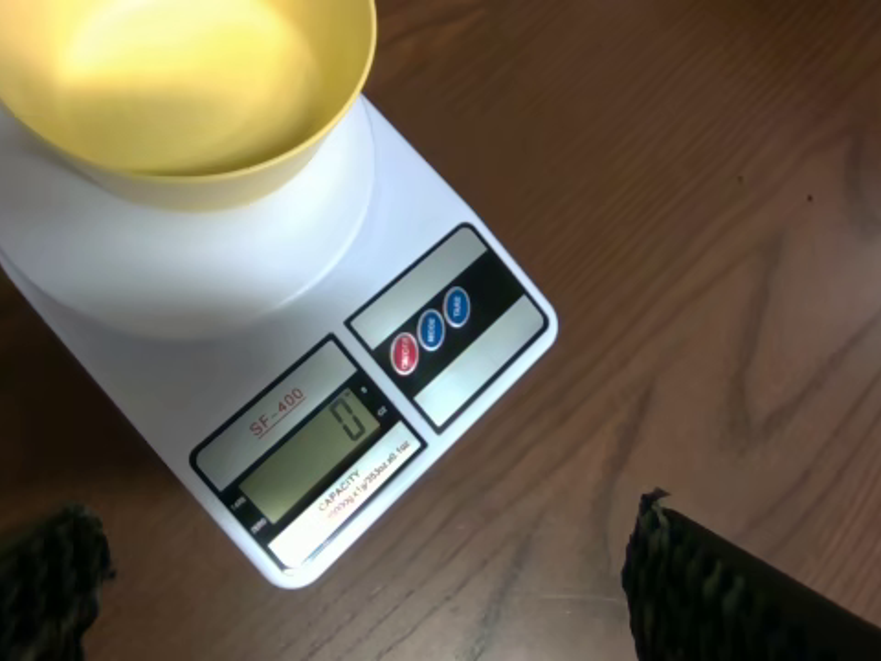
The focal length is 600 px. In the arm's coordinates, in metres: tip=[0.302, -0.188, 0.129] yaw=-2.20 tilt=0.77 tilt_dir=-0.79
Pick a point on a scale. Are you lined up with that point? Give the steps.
Scale: at (303, 329)
Going straight down, the gripper lands at: (317, 528)
Error right in the image ≈ -0.008 m
Error up in the image ≈ 0.069 m
Image right, in the arm's axes = (cos(yaw), sin(yaw)) = (cos(-2.20), sin(-2.20)) = (-0.589, -0.808)
Image up, in the arm's axes = (-sin(yaw), cos(yaw)) = (0.808, -0.589)
Move = error right × image right + error up × image up = -0.008 × (-0.589, -0.808) + 0.069 × (0.808, -0.589) = (0.060, -0.034) m
Goal = tip + move = (0.302, -0.188) + (0.060, -0.034) = (0.362, -0.222) m
Distance to move = √(0.060² + (-0.034)²) = 0.069 m
Lined up (within 0.02 m)? 0.069 ≥ 0.02, so no
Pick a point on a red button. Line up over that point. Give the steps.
Red button: at (406, 349)
Going straight down, the gripper lands at: (317, 528)
Error right in the image ≈ 0.032 m
Error up in the image ≈ 0.064 m
Image right, in the arm's axes = (cos(yaw), sin(yaw)) = (cos(-2.20), sin(-2.20)) = (-0.589, -0.808)
Image up, in the arm's axes = (-sin(yaw), cos(yaw)) = (0.808, -0.589)
Move = error right × image right + error up × image up = 0.032 × (-0.589, -0.808) + 0.064 × (0.808, -0.589) = (0.033, -0.064) m
Goal = tip + move = (0.302, -0.188) + (0.033, -0.064) = (0.335, -0.252) m
Distance to move = √(0.033² + (-0.064)²) = 0.072 m
Lined up before moving (within 0.02 m)? 0.072 ≥ 0.02, so no
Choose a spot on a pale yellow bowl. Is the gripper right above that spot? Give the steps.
Pale yellow bowl: at (189, 94)
Going straight down, the gripper lands at: (317, 528)
Error right in the image ≈ -0.053 m
Error up in the image ≈ 0.147 m
Image right, in the arm's axes = (cos(yaw), sin(yaw)) = (cos(-2.20), sin(-2.20)) = (-0.589, -0.808)
Image up, in the arm's axes = (-sin(yaw), cos(yaw)) = (0.808, -0.589)
Move = error right × image right + error up × image up = -0.053 × (-0.589, -0.808) + 0.147 × (0.808, -0.589) = (0.150, -0.044) m
Goal = tip + move = (0.302, -0.188) + (0.150, -0.044) = (0.452, -0.232) m
Distance to move = √(0.150² + (-0.044)²) = 0.156 m
Lined up (within 0.02 m)? 0.156 ≥ 0.02, so no
